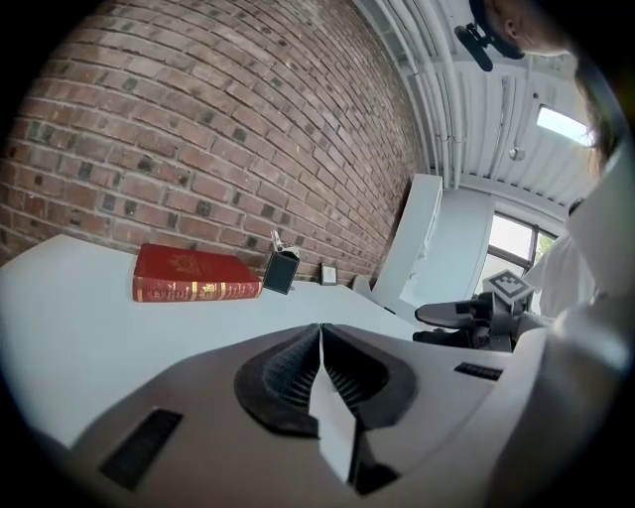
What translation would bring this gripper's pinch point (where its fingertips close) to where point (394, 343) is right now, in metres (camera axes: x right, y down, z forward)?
(0.035, -0.002, -0.038)

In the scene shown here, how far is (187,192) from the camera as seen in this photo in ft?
0.972

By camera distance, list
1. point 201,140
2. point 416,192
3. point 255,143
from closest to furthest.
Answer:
point 201,140, point 255,143, point 416,192

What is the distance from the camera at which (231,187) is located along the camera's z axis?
37.0 centimetres

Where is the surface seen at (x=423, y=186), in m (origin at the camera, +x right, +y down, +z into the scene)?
(0.938, -0.599, 1.106)

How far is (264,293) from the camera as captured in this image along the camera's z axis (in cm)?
40.0

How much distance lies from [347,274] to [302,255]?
44.4 centimetres

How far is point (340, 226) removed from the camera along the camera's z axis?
2.495 feet

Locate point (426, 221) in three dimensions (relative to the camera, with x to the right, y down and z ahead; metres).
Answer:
(0.889, -0.258, 1.059)

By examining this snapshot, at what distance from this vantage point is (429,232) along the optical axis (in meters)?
1.128

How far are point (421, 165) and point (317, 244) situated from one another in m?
1.770

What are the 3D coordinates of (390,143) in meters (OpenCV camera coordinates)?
(0.501, -0.758, 0.836)

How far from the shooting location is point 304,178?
52.0 cm

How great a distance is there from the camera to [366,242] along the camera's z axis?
101.2 centimetres

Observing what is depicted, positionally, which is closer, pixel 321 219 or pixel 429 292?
pixel 321 219

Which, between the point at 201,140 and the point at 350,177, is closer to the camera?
the point at 201,140

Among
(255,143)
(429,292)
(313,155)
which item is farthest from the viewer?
(429,292)

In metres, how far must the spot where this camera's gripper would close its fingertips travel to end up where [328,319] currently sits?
0.321

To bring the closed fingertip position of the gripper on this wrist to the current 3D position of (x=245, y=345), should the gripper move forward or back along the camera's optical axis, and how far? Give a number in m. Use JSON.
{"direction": "back", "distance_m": 0.037}

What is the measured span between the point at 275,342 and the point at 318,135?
0.654 metres

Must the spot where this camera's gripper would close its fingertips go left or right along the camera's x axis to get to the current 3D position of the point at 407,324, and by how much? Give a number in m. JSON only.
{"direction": "right", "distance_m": 0.400}

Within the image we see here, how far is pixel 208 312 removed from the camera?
0.229 meters

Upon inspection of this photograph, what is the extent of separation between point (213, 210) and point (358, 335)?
0.451 metres

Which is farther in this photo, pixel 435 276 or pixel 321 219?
pixel 435 276

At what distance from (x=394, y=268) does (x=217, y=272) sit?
48.56 inches

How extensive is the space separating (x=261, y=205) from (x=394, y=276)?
1.134 meters

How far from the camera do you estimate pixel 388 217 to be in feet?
3.772
